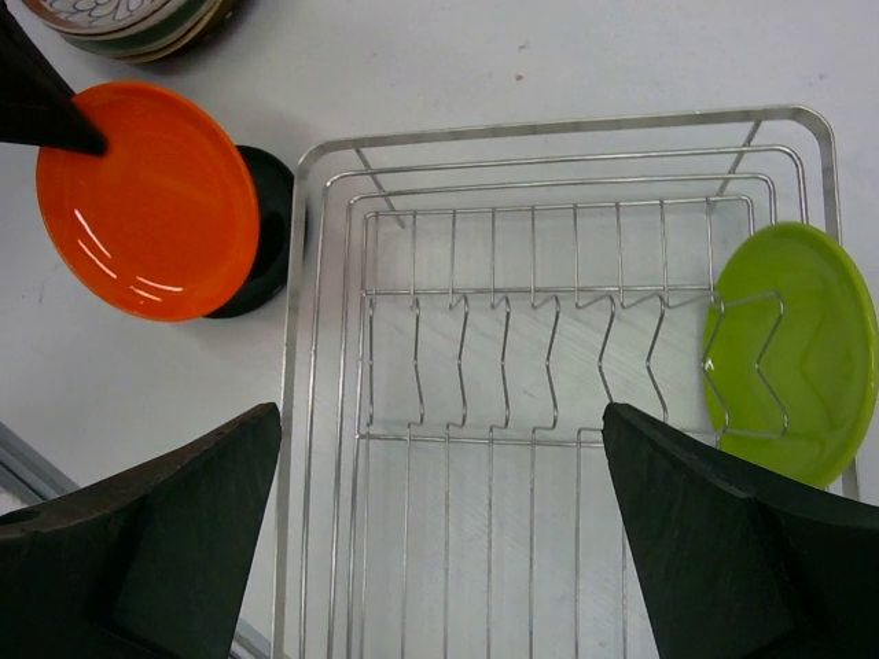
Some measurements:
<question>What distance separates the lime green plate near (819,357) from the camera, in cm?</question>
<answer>26.5cm</answer>
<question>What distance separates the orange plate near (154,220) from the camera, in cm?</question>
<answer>36.6cm</answer>
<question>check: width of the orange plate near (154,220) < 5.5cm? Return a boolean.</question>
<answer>False</answer>
